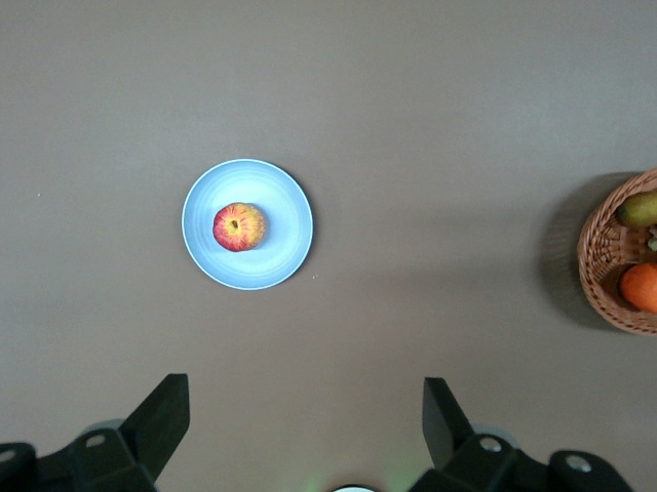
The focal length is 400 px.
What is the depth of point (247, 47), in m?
0.577
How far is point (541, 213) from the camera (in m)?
0.607
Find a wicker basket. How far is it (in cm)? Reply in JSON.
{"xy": [610, 246], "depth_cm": 59.2}
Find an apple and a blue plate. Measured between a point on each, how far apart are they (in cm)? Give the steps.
Apple: pixel (238, 230), depth ≈ 56.1 cm
Blue plate: pixel (259, 183), depth ≈ 60.7 cm
Offset across the image ≈ 7.6 cm
Depth offset = 60.7 − 56.1 = 4.6 cm
Total distance = √(offset across the image² + depth offset²) = √(7.6² + 4.6²) = 8.9 cm
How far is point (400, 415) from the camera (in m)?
0.676
